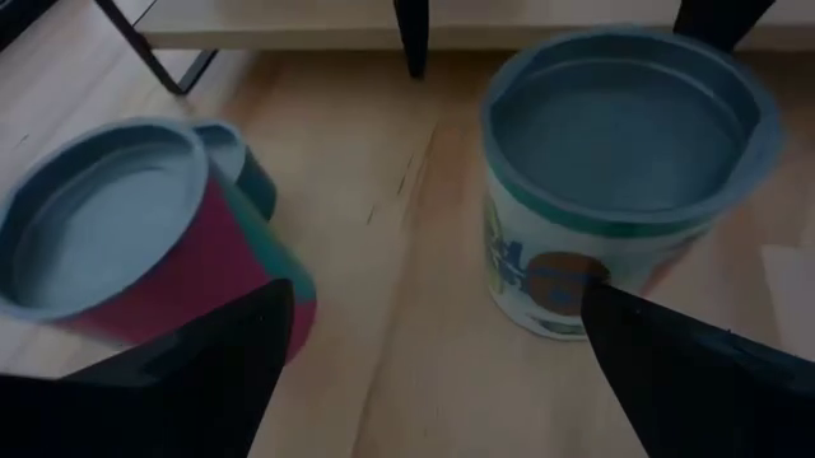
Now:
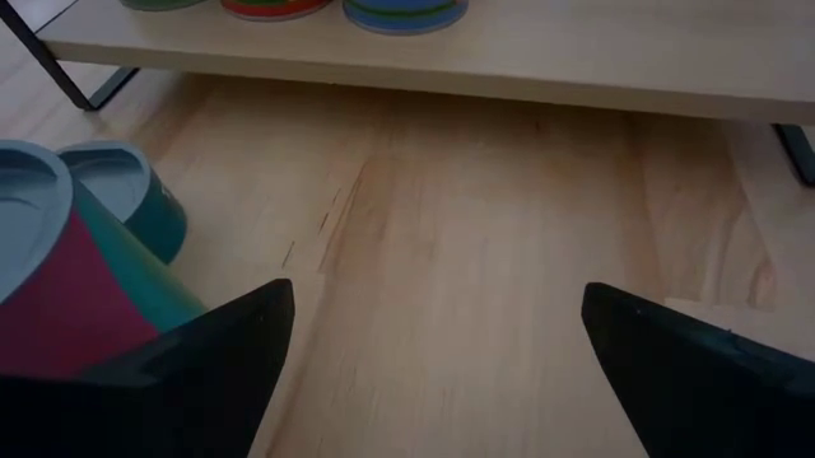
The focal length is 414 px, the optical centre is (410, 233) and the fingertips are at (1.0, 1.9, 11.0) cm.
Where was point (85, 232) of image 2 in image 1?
[219, 192]
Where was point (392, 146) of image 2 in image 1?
[459, 110]
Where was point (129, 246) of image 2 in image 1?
[247, 205]
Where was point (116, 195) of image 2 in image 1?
[227, 163]
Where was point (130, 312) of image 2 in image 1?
[253, 262]
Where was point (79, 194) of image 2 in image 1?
[210, 160]
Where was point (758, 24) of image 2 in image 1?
out of view
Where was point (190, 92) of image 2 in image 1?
[263, 70]
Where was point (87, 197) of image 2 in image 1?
[215, 163]
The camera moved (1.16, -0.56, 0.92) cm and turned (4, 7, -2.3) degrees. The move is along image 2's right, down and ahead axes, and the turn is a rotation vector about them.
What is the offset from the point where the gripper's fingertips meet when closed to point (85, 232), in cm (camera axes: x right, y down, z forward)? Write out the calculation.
Same point in image 1: (219, 192)
Lens distortion: small
Corrected for the turn = (219, 192) rotated by (-4, -7, 2.3) degrees = (156, 210)
Parallax in x = 156 - 85 = 71 px
Pixels from centre = 156 - 410 = -254 px
Depth = (focal length * move right - pixels from centre * move ahead) / parallax = (414 * 1.16 - (-254) * 0.92) / 71 = (480.24 - (-233.68)) / 71 = 713.92 / 71 = 10.1 cm
Right of the camera = (x - centre x) * depth / focal length = (85 - 410) * 10.1 / 414 = -7.9 cm
Down from the camera = (y - centre y) * depth / focal length = (232 - 233) * 10.1 / 414 = 0.0 cm
From the fingertips = (right, down, depth) - fingertips = (-7.9, 0.0, 10.1) - (1.0, 1.9, 11.0) = (-8.9, -1.9, -0.9) cm
Would the fingertips close on that exact spot? no
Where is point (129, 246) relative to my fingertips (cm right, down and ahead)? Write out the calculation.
Same point in image 1: (247, 205)
Lens distortion: small
Corrected for the turn = (247, 205) rotated by (-4, -7, 2.3) degrees = (187, 225)
Parallax in x = 187 - 129 = 58 px
Pixels from centre = 187 - 410 = -223 px
Depth = (focal length * move right - pixels from centre * move ahead) / parallax = (414 * 1.16 - (-223) * 0.92) / 58 = (480.24 - (-205.16)) / 58 = 685.4 / 58 = 11.8 cm
Right of the camera = (x - centre x) * depth / focal length = (129 - 410) * 11.8 / 414 = -8.0 cm
Down from the camera = (y - centre y) * depth / focal length = (246 - 233) * 11.8 / 414 = 0.4 cm
From the fingertips = (right, down, depth) - fingertips = (-8.0, 0.4, 11.8) - (1.0, 1.9, 11.0) = (-9.0, -1.5, 0.8) cm
Would the fingertips close on that exact spot? no
